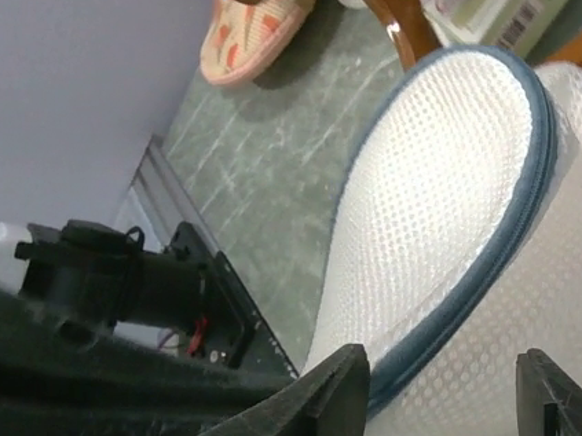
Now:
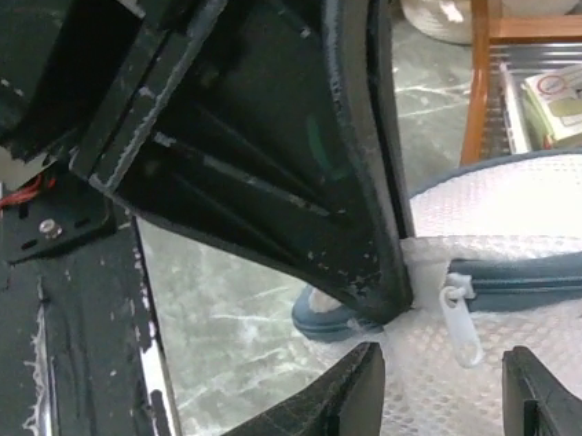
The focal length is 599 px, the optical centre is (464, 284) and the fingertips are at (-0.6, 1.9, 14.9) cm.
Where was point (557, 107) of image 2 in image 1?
[461, 16]
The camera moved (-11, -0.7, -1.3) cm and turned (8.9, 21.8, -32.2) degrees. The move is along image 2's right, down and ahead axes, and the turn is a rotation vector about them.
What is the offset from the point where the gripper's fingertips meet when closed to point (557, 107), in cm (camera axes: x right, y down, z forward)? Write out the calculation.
Same point in image 1: (461, 16)
Lens distortion: small
Corrected for the turn = (461, 16) rotated by (-8.9, -21.8, 32.2) degrees = (361, 88)
Parallax in x = 361 - 557 = -196 px
Pixels from centre = 361 - 464 = -103 px
Depth = (focal length · move right - pixels from centre · move ahead) / parallax = (599 · (-11) - (-103) · (-1.3)) / (-196) = (-6589 - 133.9) / (-196) = -6722.9 / (-196) = 34.3 cm
Right of the camera = (x - centre x) · depth / focal length = (557 - 464) · 34.3 / 599 = 5.3 cm
Down from the camera = (y - centre y) · depth / focal length = (107 - 284) · 34.3 / 599 = -10.1 cm
From the fingertips = (right, down, depth) - fingertips = (5.3, -10.1, 34.3) - (-0.6, 1.9, 14.9) = (5.9, -12.0, 19.4) cm
Between the fingers? no
